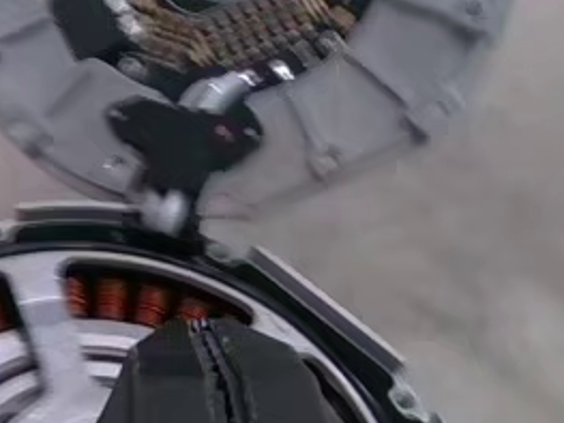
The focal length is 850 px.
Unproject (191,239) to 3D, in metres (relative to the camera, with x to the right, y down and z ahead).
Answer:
(-0.014, 0.004, 0.128)

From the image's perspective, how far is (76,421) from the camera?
104 mm

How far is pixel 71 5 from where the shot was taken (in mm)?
144

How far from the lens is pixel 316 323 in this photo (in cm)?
12.5

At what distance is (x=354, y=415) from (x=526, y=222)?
0.102 m

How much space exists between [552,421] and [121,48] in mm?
104

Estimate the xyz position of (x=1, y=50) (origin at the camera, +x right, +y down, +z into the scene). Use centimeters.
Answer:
(-4.8, -2.8, 14.0)

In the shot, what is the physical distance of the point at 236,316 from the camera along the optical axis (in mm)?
126

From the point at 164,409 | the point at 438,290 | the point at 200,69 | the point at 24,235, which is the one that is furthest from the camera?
the point at 438,290

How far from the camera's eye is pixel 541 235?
0.665ft

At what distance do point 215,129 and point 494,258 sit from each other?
8.6 centimetres

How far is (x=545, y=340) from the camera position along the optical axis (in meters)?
0.179

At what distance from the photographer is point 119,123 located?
13.0 centimetres

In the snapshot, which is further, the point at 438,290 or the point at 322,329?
the point at 438,290

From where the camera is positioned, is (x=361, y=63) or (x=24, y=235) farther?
(x=361, y=63)

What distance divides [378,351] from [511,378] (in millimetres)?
54

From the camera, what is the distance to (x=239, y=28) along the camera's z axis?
0.480 ft

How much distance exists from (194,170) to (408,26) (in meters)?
0.044

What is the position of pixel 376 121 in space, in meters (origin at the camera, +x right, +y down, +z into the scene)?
(0.015, -0.014, 0.143)

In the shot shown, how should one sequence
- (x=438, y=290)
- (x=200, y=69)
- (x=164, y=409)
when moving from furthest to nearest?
(x=438, y=290), (x=200, y=69), (x=164, y=409)

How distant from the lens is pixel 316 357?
0.121m

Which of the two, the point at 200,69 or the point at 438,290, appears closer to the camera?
the point at 200,69

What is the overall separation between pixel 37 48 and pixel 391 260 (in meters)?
0.084
